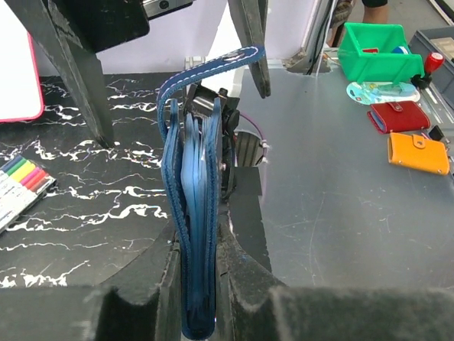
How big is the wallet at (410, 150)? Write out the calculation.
Actual size ≈ 11.7 cm
Opposite edges: (388, 145), (448, 159)
Size in pixels = √((448 − 388)² + (159 − 145)²) = 62 px
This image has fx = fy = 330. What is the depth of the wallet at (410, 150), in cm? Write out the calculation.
Depth = focal length × actual size / size in pixels = 330 × 11.7 / 62 = 62.3 cm
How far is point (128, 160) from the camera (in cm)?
62.6
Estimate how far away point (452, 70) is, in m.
1.947
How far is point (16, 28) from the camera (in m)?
0.598
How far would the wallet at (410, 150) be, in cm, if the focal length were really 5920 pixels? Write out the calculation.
Depth = focal length × actual size / size in pixels = 5920 × 11.7 / 62 = 1117.2 cm
